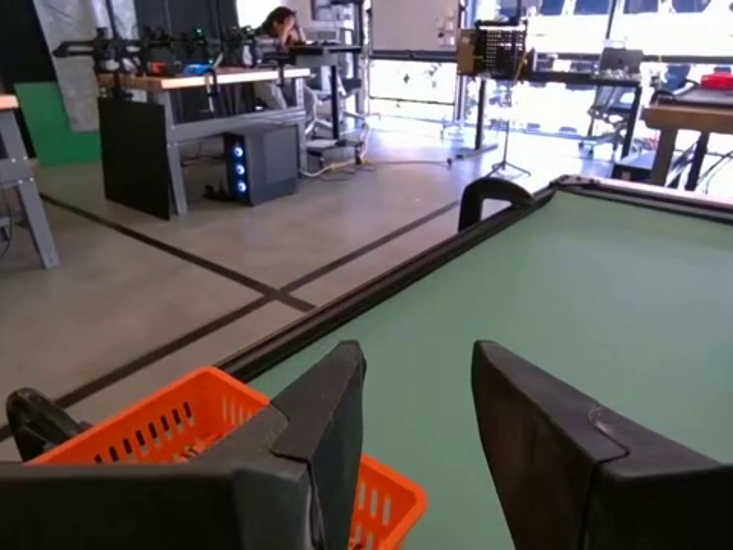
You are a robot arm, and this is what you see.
Between point <523, 382> and point <645, 176>, the one that comes first in depth is point <523, 382>.
The vector from point <185, 97> to point <523, 382> has a length of 3.08 meters.
Of point <11, 368> and point <413, 89>, the camera is farther from point <413, 89>.
